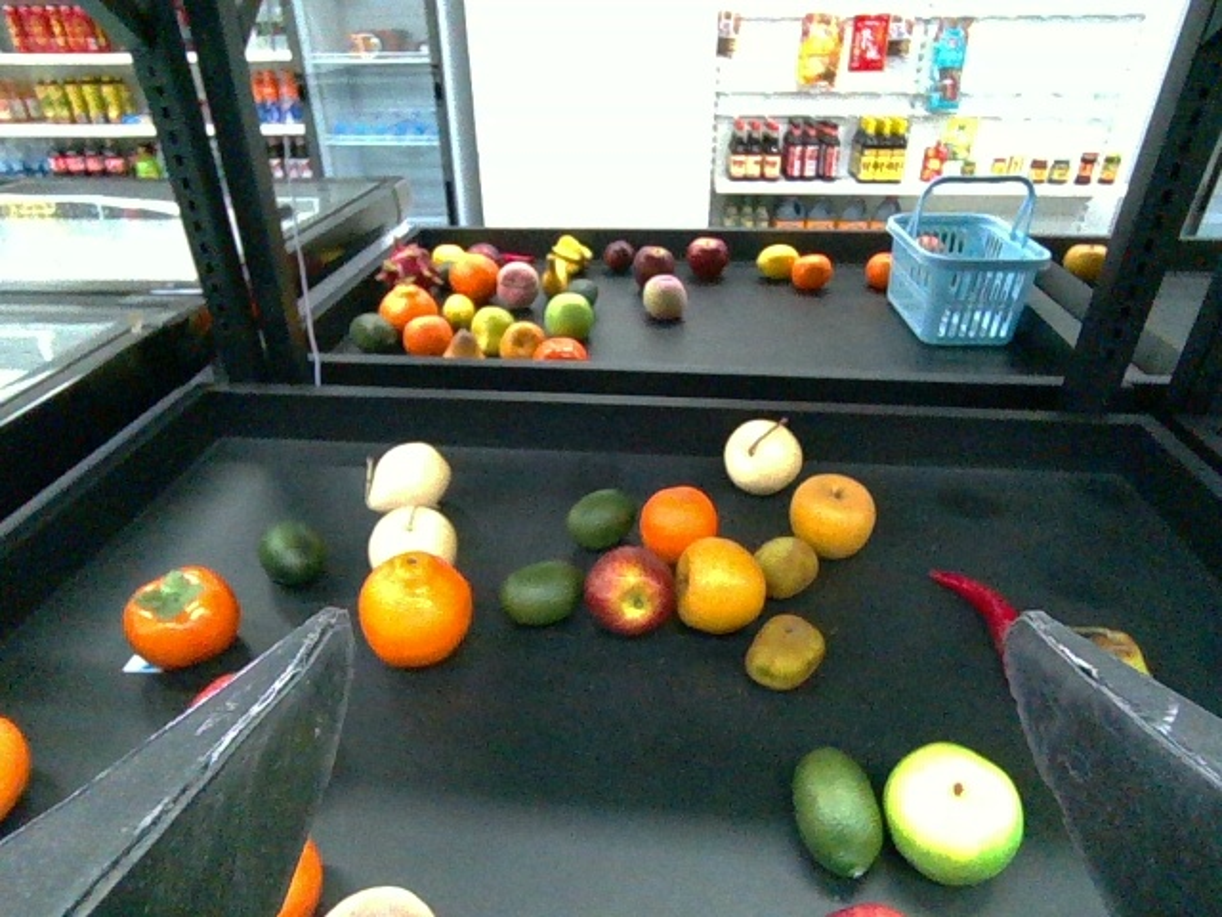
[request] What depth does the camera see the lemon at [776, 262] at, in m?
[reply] 1.621 m.
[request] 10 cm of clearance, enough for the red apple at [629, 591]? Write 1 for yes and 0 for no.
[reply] 1
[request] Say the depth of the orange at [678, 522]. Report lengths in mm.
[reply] 738 mm.
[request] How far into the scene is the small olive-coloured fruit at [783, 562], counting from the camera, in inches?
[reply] 28.7 in.
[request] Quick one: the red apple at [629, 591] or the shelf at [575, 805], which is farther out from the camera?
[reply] The red apple.
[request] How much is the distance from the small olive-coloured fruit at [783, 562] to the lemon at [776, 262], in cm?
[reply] 105.4 cm.
